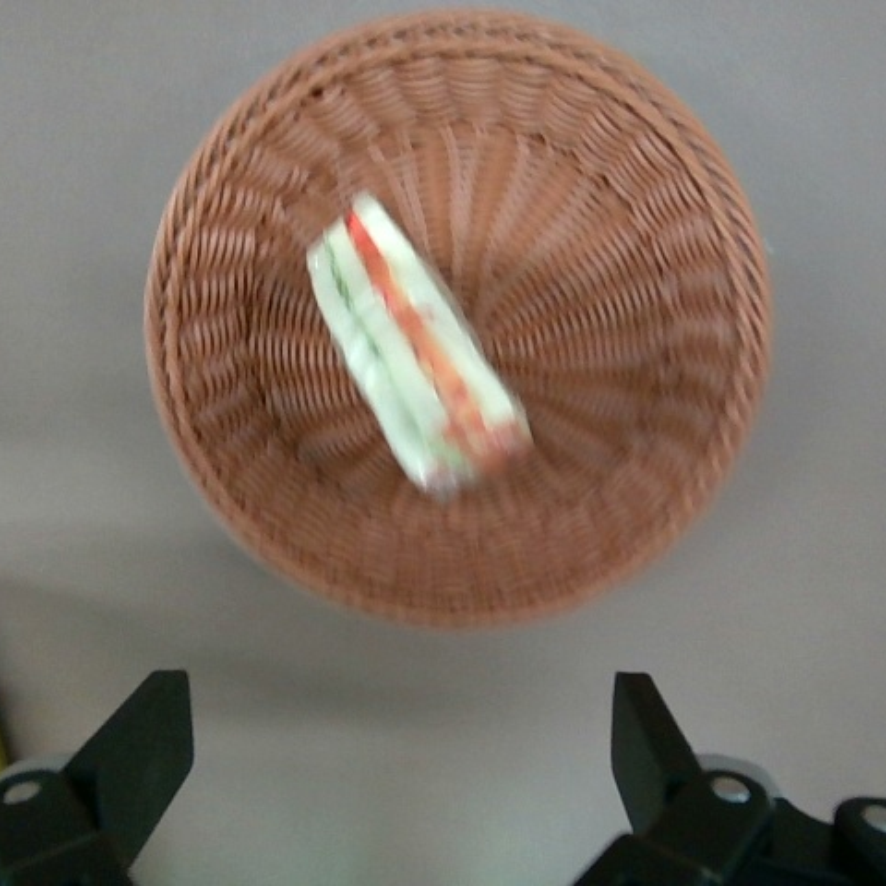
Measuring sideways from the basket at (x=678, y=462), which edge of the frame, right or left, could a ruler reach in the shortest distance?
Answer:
right
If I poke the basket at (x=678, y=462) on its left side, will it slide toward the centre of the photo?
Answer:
no
